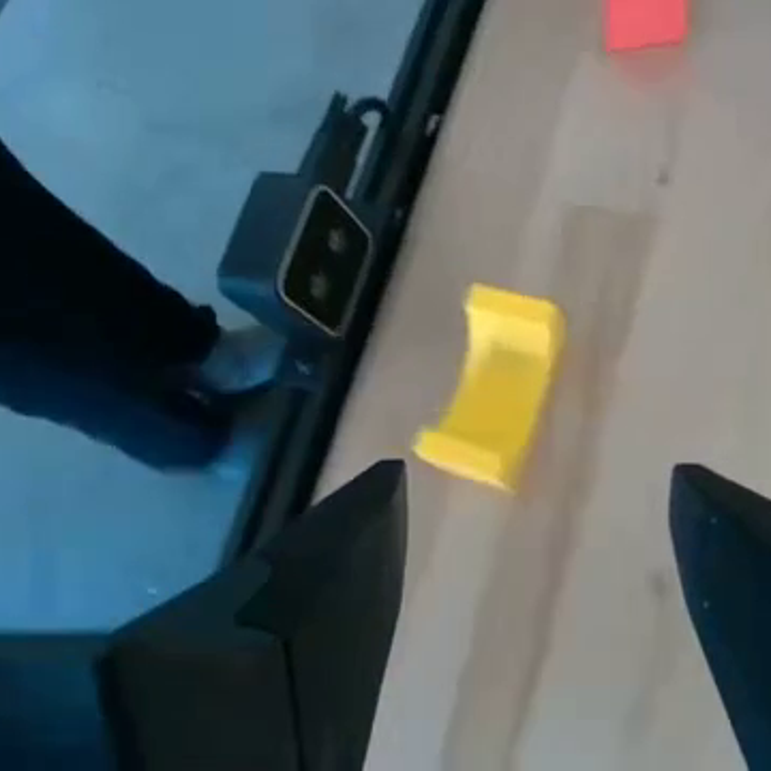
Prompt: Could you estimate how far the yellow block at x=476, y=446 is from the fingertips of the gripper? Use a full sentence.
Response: From the fingertips, the distance to the yellow block at x=476, y=446 comes to 4.3 inches.

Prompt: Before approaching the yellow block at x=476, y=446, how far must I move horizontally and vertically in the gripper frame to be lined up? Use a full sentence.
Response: In the end effector's frame, pointing the fingers straight at the yellow block at x=476, y=446 calls for a shift of 0.3 inches to the left and 1.5 inches down.

